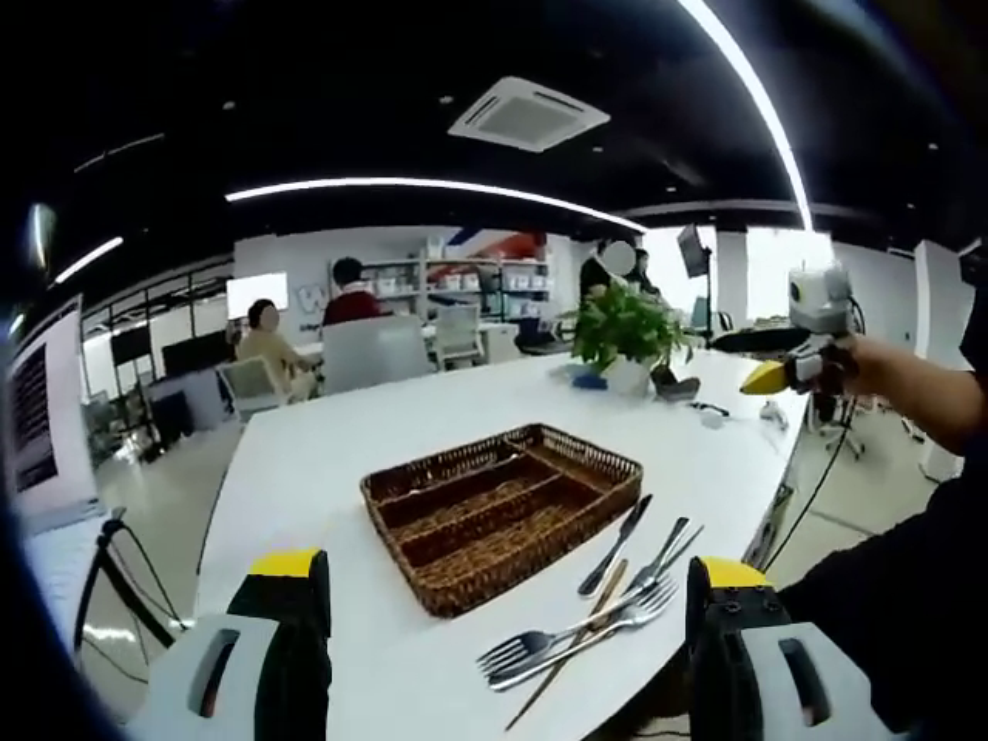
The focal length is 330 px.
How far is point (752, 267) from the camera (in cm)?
366.1
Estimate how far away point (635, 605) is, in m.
0.263
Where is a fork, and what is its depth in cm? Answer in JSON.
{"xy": [639, 613], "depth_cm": 25.4}
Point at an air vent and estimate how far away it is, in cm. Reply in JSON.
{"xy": [516, 124], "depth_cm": 178.5}
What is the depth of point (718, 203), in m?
3.231
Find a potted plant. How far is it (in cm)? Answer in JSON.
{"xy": [629, 332], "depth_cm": 81.7}
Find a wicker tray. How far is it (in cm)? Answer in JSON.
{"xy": [471, 517], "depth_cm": 36.8}
